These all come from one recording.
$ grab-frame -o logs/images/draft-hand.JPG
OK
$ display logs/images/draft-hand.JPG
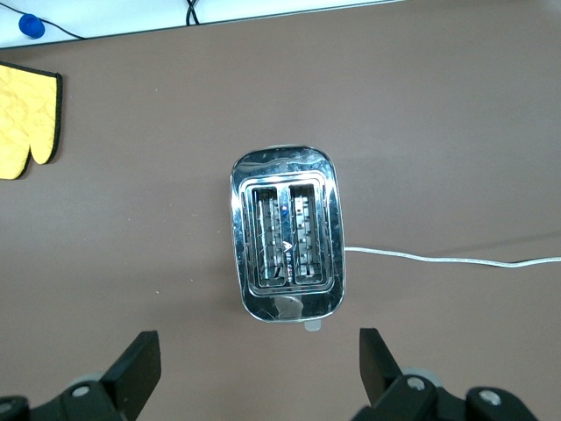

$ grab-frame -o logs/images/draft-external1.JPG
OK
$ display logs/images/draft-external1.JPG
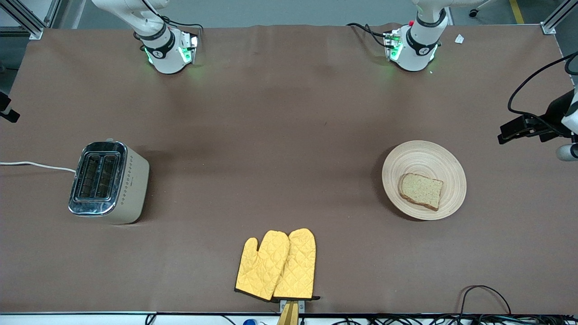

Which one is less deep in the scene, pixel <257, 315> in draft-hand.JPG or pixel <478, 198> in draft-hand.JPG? Pixel <257, 315> in draft-hand.JPG.
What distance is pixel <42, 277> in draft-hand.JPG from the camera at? 68.3 cm.
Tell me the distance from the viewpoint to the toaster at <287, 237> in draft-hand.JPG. 47.4 cm.
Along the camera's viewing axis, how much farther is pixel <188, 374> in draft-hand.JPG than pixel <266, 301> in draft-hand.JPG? 19.8 cm.
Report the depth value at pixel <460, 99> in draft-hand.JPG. 63.9 cm.
